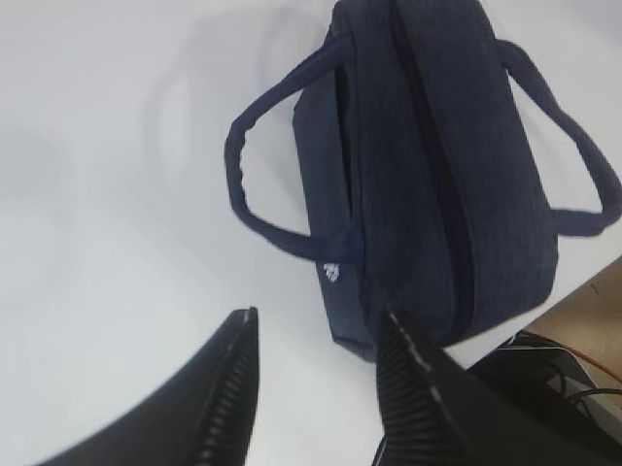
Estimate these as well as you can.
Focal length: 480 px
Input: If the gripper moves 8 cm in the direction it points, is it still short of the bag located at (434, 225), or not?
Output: yes
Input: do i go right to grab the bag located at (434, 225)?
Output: yes
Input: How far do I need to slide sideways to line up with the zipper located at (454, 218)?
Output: right: 6.4 cm
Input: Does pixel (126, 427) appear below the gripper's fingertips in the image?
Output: yes
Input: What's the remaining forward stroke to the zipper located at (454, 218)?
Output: 11.2 cm
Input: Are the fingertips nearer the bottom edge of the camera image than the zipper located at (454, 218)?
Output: yes
